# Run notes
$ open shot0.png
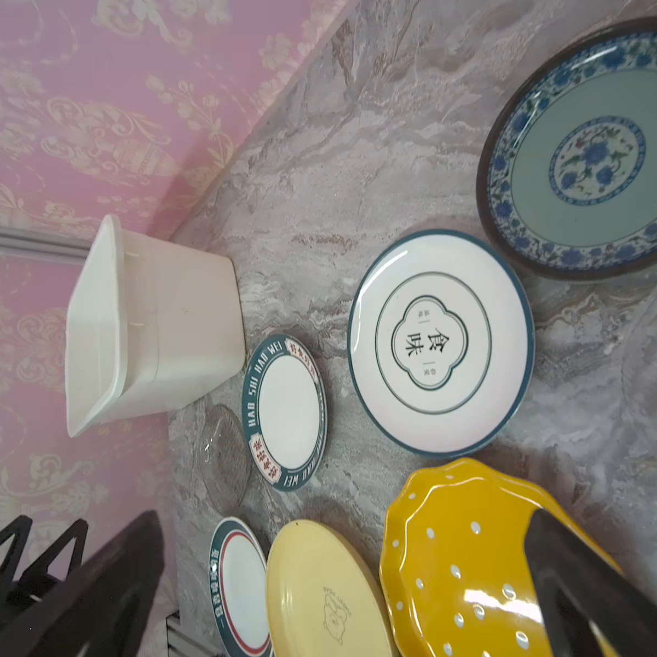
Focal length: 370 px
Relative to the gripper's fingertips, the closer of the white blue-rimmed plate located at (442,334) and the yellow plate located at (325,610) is the white blue-rimmed plate.
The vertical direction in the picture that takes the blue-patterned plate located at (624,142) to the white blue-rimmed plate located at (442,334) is down.
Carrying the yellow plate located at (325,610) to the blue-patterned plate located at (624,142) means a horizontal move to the right in the frame.
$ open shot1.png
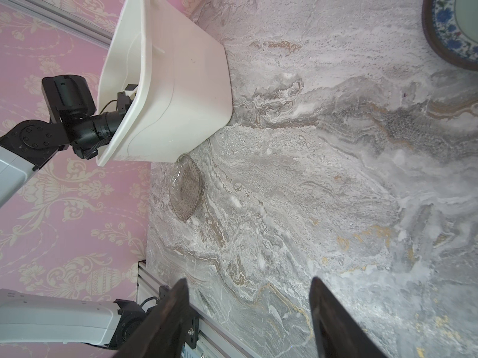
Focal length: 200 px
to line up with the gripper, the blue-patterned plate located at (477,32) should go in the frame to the left.
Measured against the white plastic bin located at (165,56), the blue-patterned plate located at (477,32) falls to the right in the image.
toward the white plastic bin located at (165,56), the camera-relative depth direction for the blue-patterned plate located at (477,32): farther
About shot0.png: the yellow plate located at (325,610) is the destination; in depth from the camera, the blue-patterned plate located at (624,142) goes farther
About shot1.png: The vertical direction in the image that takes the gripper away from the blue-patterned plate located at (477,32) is down.
